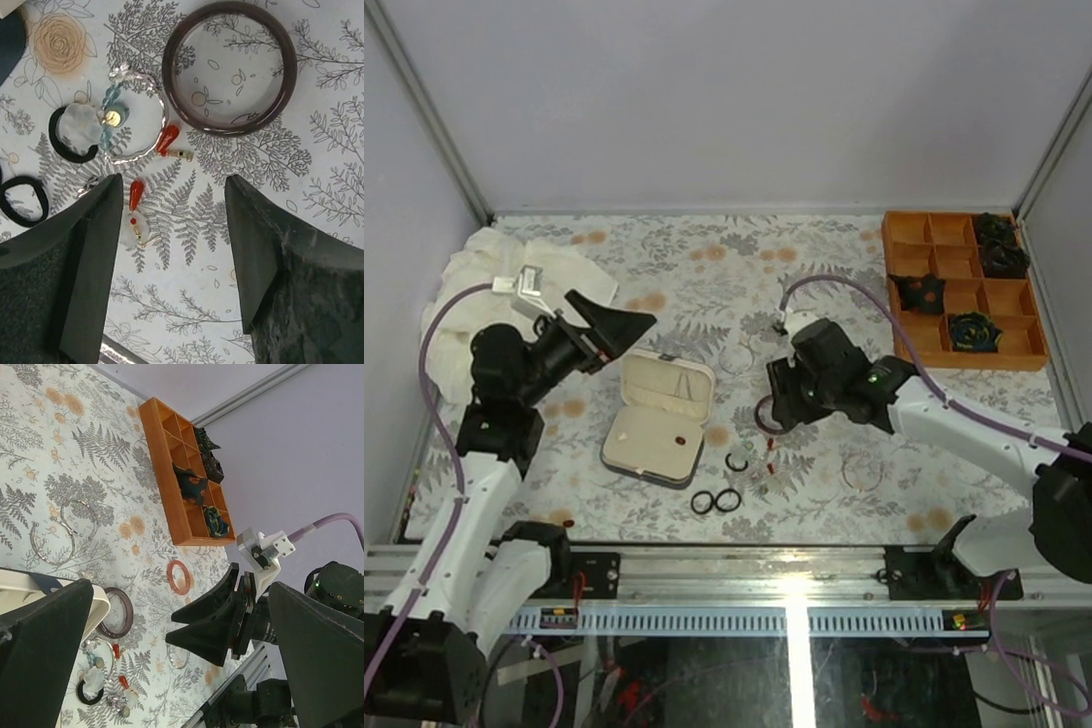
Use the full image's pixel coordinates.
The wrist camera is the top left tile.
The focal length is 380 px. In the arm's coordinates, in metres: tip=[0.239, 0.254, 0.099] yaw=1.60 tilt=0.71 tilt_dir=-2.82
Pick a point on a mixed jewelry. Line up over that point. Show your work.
Mixed jewelry: at (105, 119)
Spot straight below the gripper: (210, 137)
Error right in the picture ≈ -0.068 m
Error up in the picture ≈ 0.009 m
Picture right, in the arm's axes = (cos(yaw), sin(yaw)) = (cos(1.60), sin(1.60)) = (-0.029, 1.000)
Picture up, in the arm's axes = (-sin(yaw), cos(yaw)) = (-1.000, -0.029)
Move = error right * picture right + error up * picture up = -0.068 * (-0.029, 1.000) + 0.009 * (-1.000, -0.029) = (-0.007, -0.068) m
Target = tip + move = (0.239, 0.254) + (-0.007, -0.068) = (0.232, 0.186) m
Length of the move = sqrt((-0.007)^2 + (-0.068)^2) = 0.068 m
Lined up to begin with (within 0.02 m)? 0.068 >= 0.02, so no
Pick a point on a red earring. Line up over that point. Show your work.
Red earring: at (137, 193)
Spot straight below the gripper: (210, 137)
Error right in the picture ≈ -0.048 m
Error up in the picture ≈ -0.040 m
Picture right, in the arm's axes = (cos(yaw), sin(yaw)) = (cos(1.60), sin(1.60)) = (-0.029, 1.000)
Picture up, in the arm's axes = (-sin(yaw), cos(yaw)) = (-1.000, -0.029)
Move = error right * picture right + error up * picture up = -0.048 * (-0.029, 1.000) + (-0.040) * (-1.000, -0.029) = (0.041, -0.047) m
Target = tip + move = (0.239, 0.254) + (0.041, -0.047) = (0.280, 0.207) m
Length of the move = sqrt(0.041^2 + (-0.047)^2) = 0.062 m
Lined up to begin with (within 0.02 m)? 0.062 >= 0.02, so no
